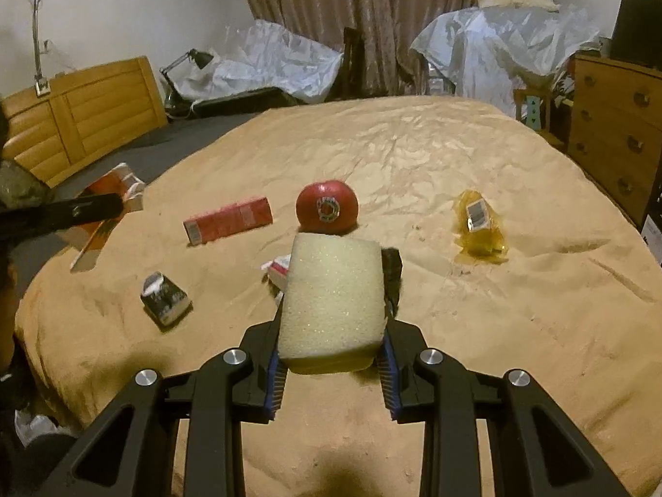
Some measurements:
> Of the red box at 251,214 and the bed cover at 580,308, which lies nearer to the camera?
The bed cover is closer.
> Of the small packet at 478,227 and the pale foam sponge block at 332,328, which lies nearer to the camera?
The pale foam sponge block is closer.
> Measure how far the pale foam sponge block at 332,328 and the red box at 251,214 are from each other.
That's roughly 33.8 cm.
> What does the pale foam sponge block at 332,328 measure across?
3.3 cm
